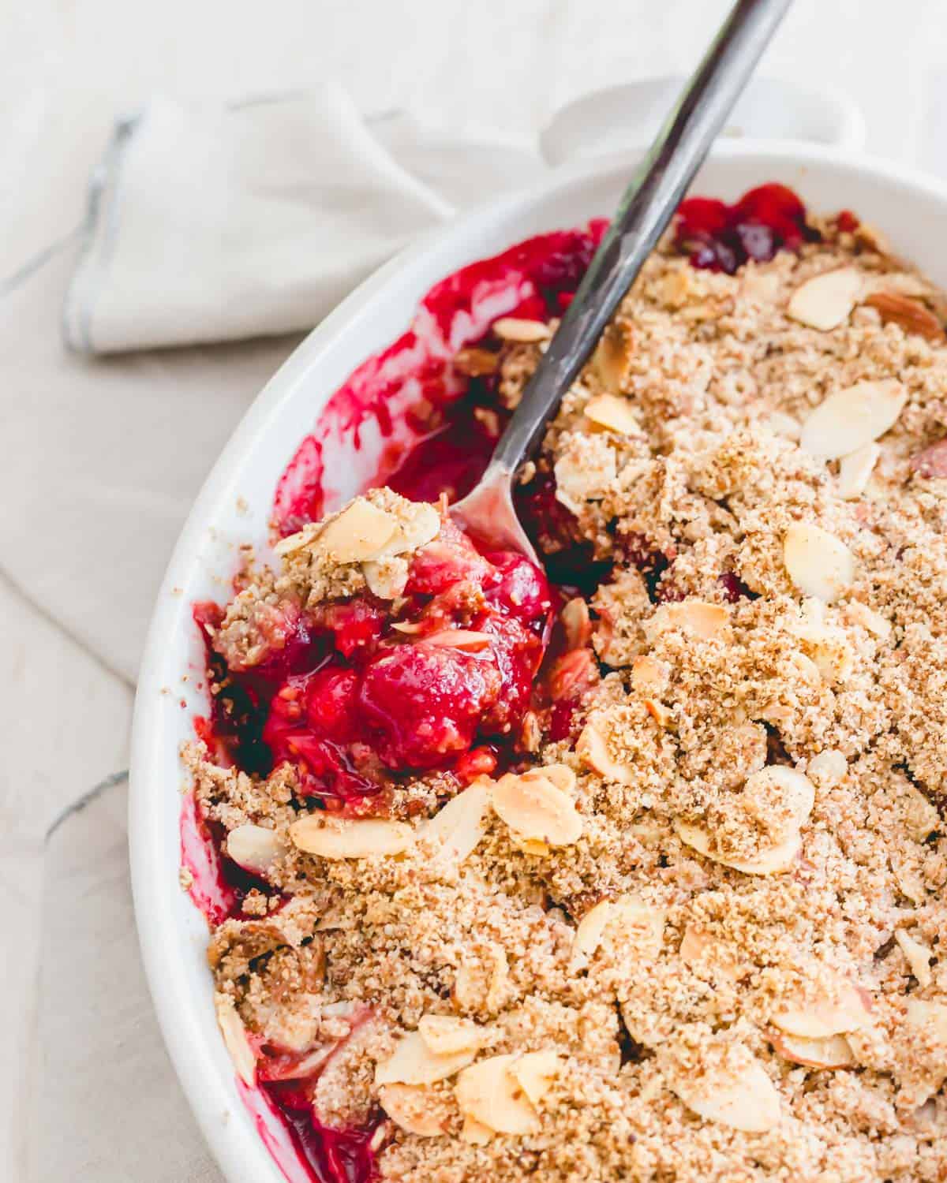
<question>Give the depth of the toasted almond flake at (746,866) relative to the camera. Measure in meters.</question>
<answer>The distance from the camera to the toasted almond flake at (746,866) is 0.350 m.</answer>
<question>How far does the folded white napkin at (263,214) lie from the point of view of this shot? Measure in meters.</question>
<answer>The distance between the lens and the folded white napkin at (263,214) is 0.485 m.</answer>
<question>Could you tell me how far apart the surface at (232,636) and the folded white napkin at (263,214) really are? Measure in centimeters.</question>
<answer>The direct distance between the surface at (232,636) and the folded white napkin at (263,214) works out to 15.1 cm.</answer>
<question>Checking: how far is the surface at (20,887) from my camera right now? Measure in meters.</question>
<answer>The surface at (20,887) appears at a camera distance of 0.440 m.</answer>
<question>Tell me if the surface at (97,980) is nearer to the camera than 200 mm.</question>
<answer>no</answer>
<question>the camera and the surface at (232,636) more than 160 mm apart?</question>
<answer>yes</answer>
